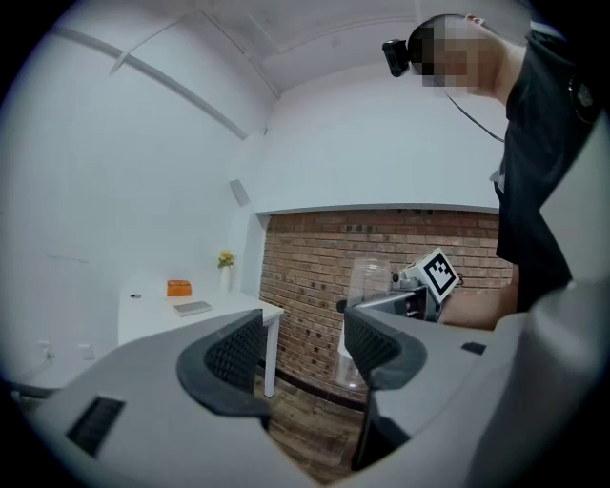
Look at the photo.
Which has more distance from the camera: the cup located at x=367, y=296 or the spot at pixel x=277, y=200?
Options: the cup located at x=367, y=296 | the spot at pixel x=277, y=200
the spot at pixel x=277, y=200

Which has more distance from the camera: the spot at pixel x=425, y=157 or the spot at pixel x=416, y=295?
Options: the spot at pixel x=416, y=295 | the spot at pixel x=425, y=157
the spot at pixel x=425, y=157

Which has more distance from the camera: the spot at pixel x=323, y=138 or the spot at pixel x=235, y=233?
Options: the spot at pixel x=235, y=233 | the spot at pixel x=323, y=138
the spot at pixel x=235, y=233

